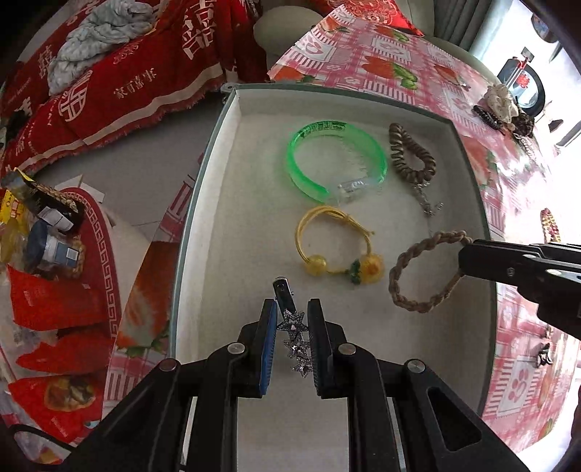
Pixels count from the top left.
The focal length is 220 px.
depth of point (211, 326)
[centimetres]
13 centimeters
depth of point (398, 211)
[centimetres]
16 centimeters
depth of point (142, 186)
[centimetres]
77 centimeters
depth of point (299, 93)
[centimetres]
16 centimeters
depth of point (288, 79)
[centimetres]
21 centimeters
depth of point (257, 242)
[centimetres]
15 centimeters
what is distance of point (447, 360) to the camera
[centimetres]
13 centimeters
